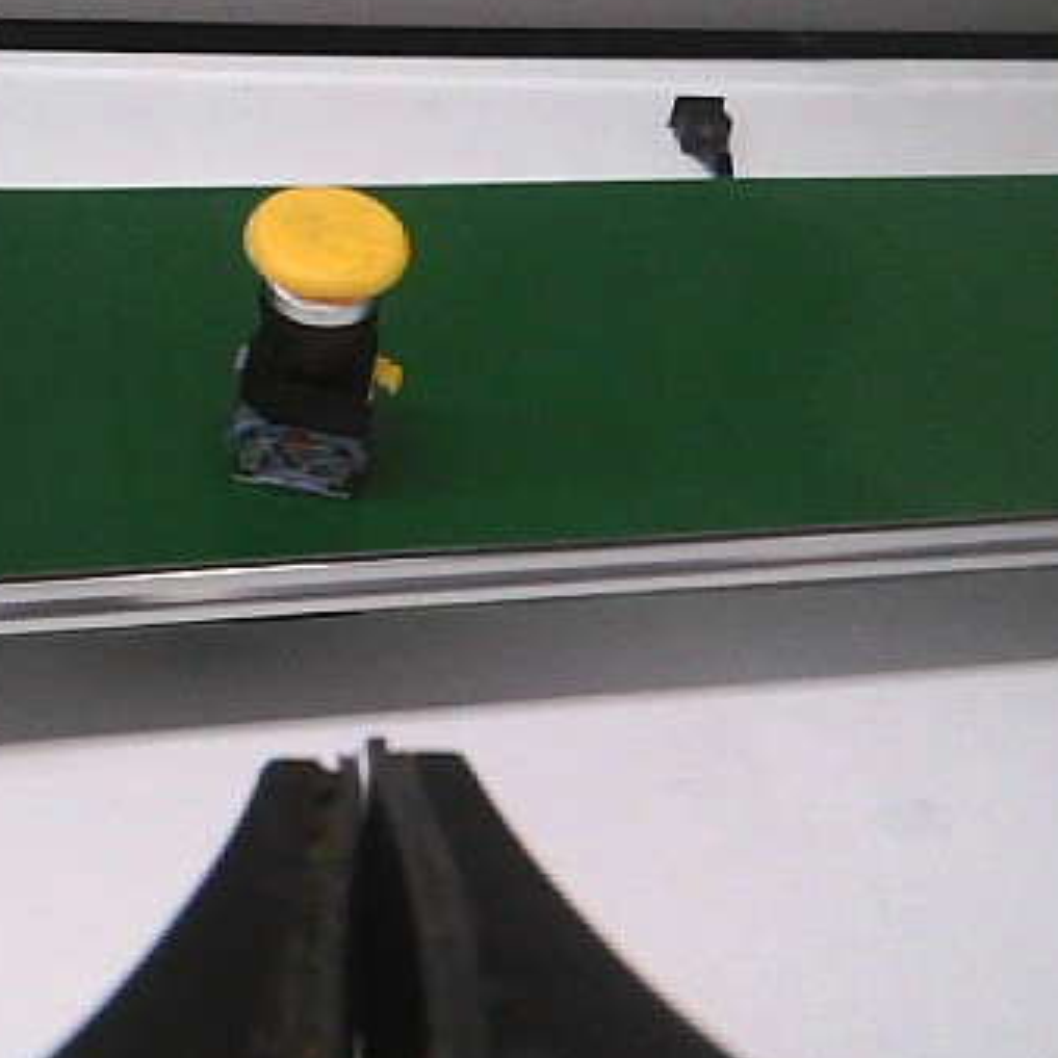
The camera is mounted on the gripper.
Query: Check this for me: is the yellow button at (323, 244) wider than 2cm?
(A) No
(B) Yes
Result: B
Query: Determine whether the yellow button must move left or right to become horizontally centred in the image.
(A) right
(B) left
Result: A
